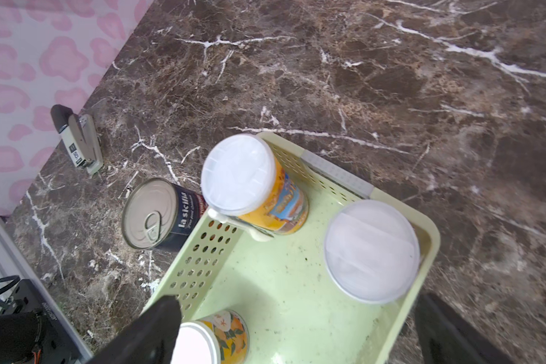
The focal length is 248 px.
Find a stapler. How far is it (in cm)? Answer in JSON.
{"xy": [77, 143], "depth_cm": 46.4}
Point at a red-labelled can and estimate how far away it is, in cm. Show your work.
Position in the image: (153, 215)
Endpoints: (125, 204), (191, 230)
Apparent size = sqrt((191 - 125)^2 + (230 - 204)^2) = 71 px
Physical size: about 8.4 cm
Distance = focal length * physical size / apparent size = 248 * 8.4 / 71 = 29.3 cm
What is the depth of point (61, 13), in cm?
52.2
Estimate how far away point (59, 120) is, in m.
0.475
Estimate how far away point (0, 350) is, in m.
0.341
